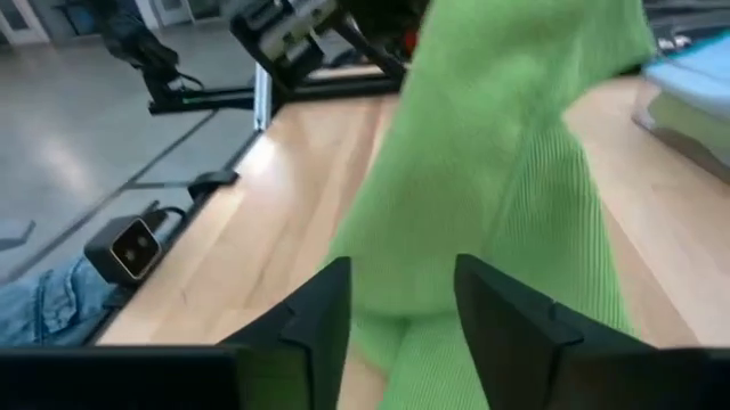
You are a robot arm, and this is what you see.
Q1. Give me the range from the camera to point (297, 114). Report lengths in inches. Number only.
A1. 25

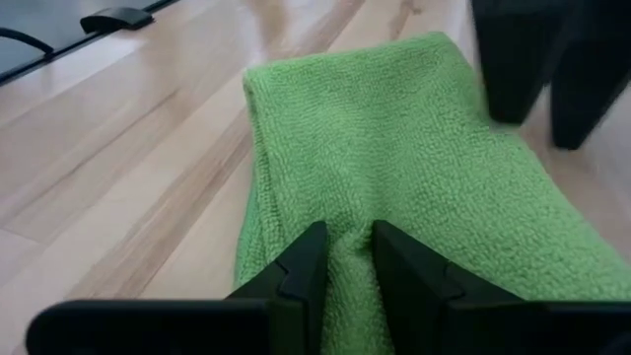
Q2. Give me the range from the camera to point (26, 274). Report lengths in inches. Number only.
A2. 4

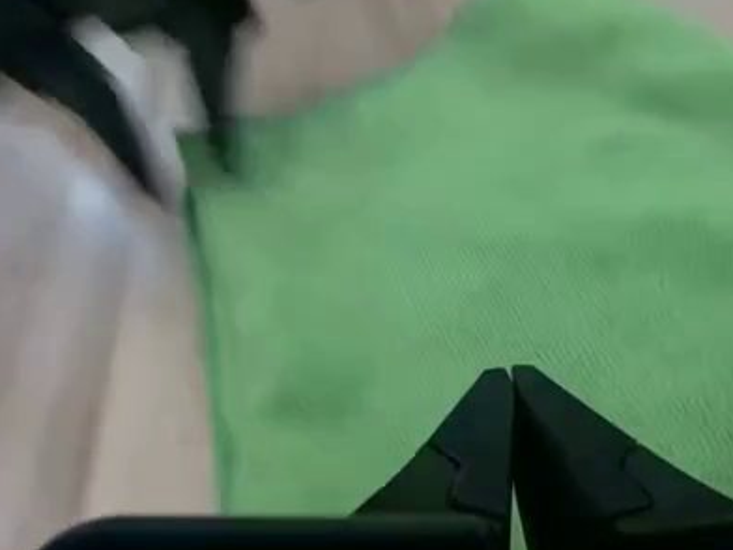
Q3. Give me the range from the camera to point (4, 137). Report lengths in inches. Number only.
A3. 18

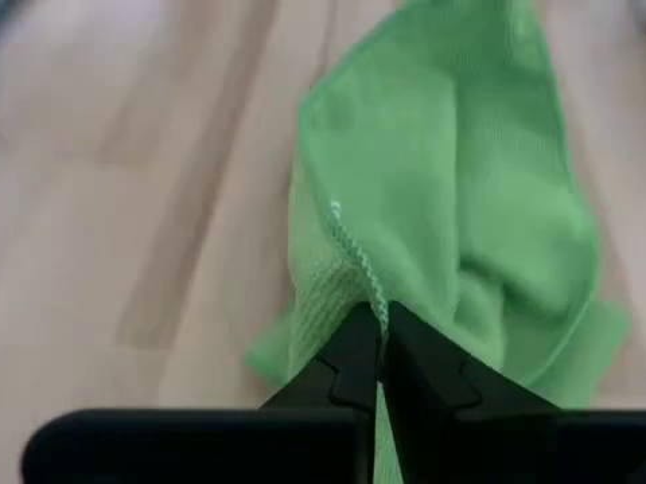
Q4. Give me the range from the camera to point (98, 202). Report lengths in inches. Number only.
A4. 9

